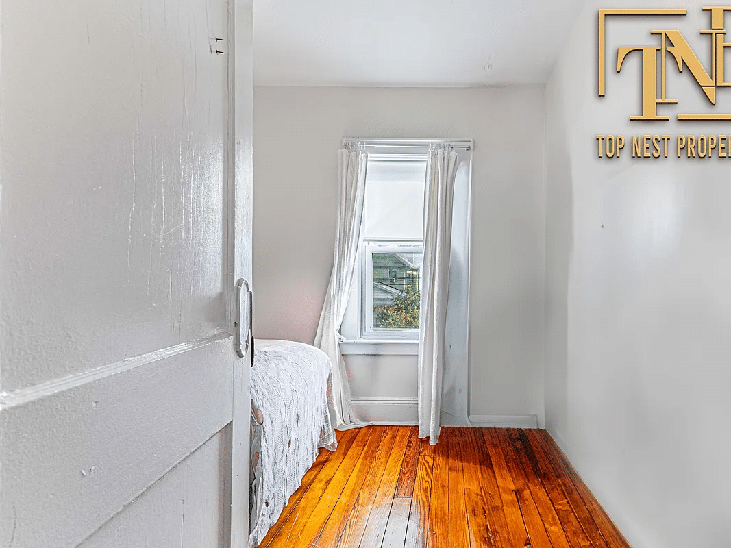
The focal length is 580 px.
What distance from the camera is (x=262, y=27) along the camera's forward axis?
10.4ft

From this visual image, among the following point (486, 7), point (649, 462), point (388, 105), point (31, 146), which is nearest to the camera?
point (31, 146)

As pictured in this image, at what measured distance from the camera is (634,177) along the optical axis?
2.23m

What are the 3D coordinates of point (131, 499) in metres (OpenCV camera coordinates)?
(-0.28, 0.27, 0.69)

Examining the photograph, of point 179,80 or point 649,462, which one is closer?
point 179,80

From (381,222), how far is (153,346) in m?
3.52

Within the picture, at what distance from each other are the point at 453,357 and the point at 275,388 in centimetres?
187

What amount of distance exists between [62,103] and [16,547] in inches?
15.9

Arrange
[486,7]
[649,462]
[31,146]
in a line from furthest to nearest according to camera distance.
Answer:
[486,7] > [649,462] > [31,146]

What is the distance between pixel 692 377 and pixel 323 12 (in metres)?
2.40

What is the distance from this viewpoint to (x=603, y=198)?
260 cm

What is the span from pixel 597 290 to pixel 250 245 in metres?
2.01

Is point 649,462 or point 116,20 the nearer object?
point 116,20

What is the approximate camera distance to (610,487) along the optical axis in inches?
95.2

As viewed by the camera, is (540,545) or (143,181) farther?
(540,545)

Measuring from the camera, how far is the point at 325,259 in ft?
13.4

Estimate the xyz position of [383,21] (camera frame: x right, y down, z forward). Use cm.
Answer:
(10, -134, 307)

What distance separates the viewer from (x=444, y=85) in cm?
398

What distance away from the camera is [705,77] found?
5.65 ft

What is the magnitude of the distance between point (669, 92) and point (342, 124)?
2462 mm

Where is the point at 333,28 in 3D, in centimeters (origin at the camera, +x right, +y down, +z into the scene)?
(-17, -135, 317)

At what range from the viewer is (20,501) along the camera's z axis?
50 centimetres

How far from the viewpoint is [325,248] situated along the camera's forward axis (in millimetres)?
4083
